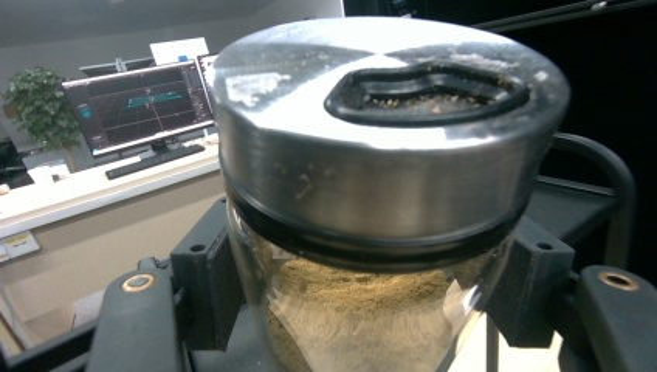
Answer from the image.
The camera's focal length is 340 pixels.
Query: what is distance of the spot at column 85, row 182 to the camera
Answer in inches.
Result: About 59.7 inches.
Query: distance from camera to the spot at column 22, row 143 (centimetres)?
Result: About 301.7 centimetres.
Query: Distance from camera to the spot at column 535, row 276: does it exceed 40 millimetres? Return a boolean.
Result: True
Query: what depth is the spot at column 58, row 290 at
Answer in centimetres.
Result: About 129.6 centimetres.
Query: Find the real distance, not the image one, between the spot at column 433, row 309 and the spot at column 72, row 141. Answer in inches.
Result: About 148.2 inches.
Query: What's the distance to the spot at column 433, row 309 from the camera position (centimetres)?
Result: About 6.8 centimetres.
